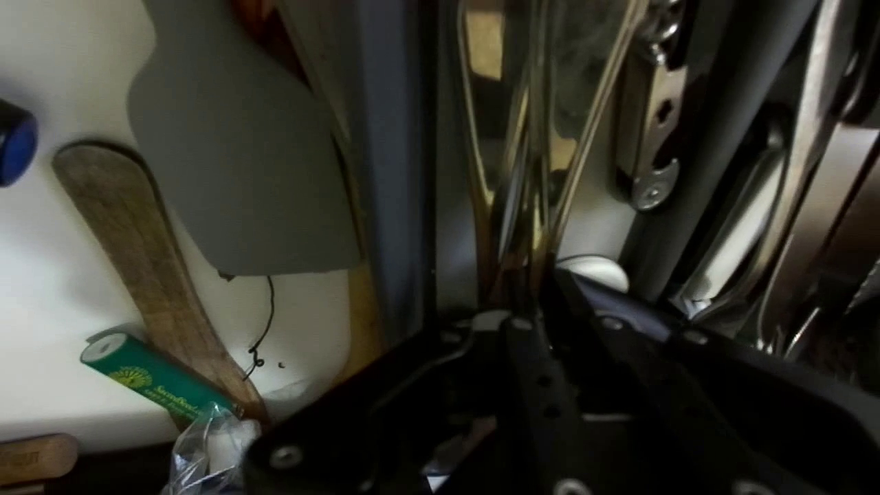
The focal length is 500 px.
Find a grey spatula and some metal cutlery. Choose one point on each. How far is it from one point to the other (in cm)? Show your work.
Grey spatula: pixel (240, 151), depth ≈ 15.0 cm
Metal cutlery: pixel (536, 172), depth ≈ 15.1 cm
Offset in the image plane ≈ 8.8 cm
Depth offset = 15.1 - 15.0 = 0.1 cm
Total distance = √(offset in the image plane² + depth offset²) = √(8.8² + 0.1²) = 8.8 cm
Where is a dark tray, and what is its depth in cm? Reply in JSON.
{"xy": [392, 172], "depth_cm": 12.5}
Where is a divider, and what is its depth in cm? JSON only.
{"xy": [724, 138], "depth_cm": 16.6}
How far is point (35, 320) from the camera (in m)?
0.216
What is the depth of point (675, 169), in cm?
17.1
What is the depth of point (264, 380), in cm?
26.7
